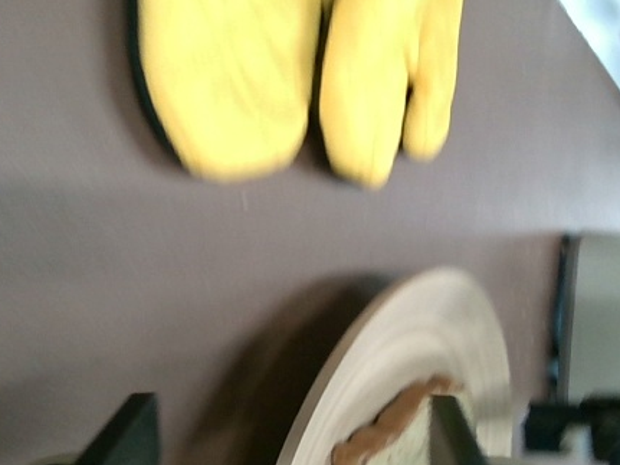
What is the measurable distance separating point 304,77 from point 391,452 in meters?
0.208

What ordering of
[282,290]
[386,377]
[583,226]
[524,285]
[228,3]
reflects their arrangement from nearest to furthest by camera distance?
1. [228,3]
2. [282,290]
3. [386,377]
4. [524,285]
5. [583,226]

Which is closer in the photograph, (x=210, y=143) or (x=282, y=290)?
(x=210, y=143)

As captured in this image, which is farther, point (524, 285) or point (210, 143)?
point (524, 285)

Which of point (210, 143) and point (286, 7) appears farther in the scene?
point (286, 7)

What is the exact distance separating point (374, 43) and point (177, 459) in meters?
0.207

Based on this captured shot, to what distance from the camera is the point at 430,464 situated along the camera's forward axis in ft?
0.505

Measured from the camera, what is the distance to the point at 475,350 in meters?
0.407

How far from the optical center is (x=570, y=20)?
0.706 m

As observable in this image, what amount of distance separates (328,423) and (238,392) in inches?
1.90

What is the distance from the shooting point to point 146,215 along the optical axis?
20.8 cm

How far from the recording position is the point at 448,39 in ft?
1.136

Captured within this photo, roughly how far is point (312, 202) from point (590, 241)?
0.557 metres

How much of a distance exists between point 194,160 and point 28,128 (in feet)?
0.186

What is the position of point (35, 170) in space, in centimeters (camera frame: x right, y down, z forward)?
(-8.5, -1.9, 17.5)

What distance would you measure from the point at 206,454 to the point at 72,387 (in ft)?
0.242

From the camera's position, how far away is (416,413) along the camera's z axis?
12.88 inches

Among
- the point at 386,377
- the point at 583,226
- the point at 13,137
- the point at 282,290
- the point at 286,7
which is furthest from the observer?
the point at 583,226

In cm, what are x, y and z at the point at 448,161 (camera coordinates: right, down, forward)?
(10.5, -5.3, 41.8)

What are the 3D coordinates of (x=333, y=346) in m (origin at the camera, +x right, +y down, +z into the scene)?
(0.013, 0.063, 0.309)

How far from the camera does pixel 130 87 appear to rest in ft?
0.655

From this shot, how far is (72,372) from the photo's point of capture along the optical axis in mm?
189

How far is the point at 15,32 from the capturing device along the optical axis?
0.167 metres
